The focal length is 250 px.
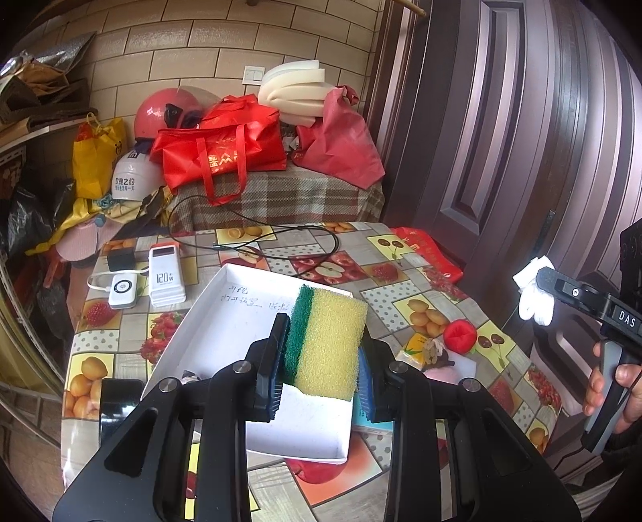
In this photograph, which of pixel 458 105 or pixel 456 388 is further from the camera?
pixel 458 105

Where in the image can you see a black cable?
(281, 237)

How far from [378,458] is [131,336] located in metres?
0.405

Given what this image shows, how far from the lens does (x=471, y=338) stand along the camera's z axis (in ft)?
1.223

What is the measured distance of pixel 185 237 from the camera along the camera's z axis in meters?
0.557

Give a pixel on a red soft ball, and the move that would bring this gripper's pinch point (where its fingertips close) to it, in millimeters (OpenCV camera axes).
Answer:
[460,336], offset (264, 101, 255)

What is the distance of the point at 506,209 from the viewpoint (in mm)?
616

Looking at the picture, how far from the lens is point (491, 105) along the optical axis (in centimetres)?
57.5

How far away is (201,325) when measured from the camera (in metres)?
0.359

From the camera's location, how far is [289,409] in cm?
27.8

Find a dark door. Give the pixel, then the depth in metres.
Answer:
(502, 121), 0.558 metres

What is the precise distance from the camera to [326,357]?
85 mm

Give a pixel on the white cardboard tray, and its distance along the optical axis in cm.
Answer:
(225, 321), 37.8 cm

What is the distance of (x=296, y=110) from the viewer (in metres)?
0.704

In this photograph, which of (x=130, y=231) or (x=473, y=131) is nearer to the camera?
(x=130, y=231)

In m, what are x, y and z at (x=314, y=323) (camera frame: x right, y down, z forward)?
(-0.001, 0.023, 0.092)

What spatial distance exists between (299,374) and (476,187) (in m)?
0.915

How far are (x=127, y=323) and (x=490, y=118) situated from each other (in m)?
1.146

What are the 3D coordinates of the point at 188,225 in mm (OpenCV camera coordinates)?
(-398, -114, 684)

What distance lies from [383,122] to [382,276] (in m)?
0.643

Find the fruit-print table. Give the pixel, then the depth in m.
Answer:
(401, 257), 0.664 m

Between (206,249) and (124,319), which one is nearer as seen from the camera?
(124,319)
